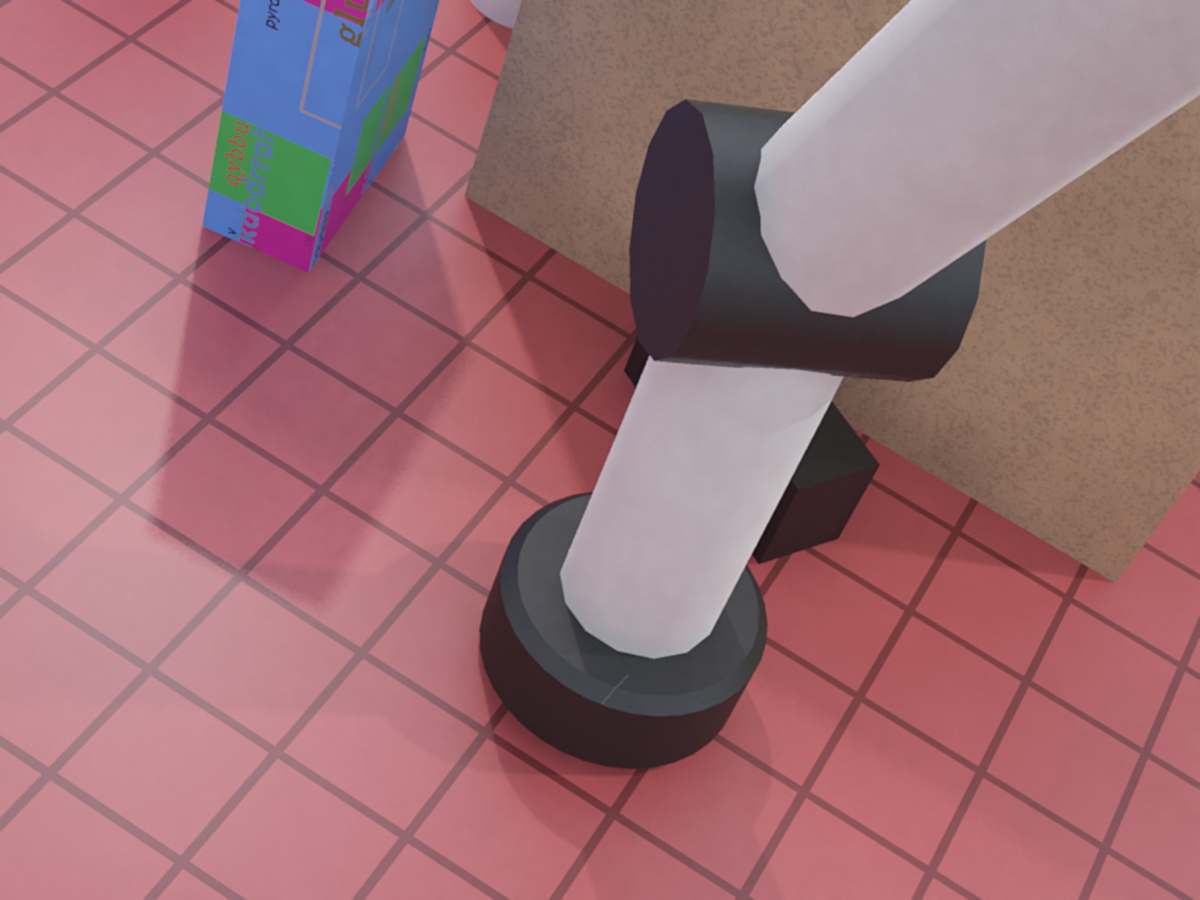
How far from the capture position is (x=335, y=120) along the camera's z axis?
624 mm

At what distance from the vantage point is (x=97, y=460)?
598 millimetres

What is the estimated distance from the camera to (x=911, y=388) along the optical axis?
0.67 metres

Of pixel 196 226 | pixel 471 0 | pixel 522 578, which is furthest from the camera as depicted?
pixel 471 0

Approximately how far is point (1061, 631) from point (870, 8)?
0.21 meters

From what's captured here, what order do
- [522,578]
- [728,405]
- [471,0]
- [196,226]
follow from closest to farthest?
1. [728,405]
2. [522,578]
3. [196,226]
4. [471,0]

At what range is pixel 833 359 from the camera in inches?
18.37

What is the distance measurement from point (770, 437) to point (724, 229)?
0.07m

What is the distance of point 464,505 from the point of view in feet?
2.05

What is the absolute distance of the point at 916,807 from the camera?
595 mm

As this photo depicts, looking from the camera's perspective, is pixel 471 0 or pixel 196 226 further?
pixel 471 0

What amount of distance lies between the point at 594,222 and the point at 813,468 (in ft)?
0.43

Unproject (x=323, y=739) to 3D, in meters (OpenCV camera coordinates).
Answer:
(-0.076, 0.079, 0.556)

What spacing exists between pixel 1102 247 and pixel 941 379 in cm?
7.8

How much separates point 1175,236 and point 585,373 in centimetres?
19.5

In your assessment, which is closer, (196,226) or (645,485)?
(645,485)

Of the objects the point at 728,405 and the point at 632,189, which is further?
the point at 632,189

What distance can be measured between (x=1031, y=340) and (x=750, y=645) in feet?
0.47

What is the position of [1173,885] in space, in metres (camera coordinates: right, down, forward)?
(0.169, 0.129, 0.602)

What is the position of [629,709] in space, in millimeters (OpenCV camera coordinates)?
(8, 70, 551)

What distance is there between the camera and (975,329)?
645 millimetres

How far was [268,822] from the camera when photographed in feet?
1.76

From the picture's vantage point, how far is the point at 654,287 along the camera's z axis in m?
0.47
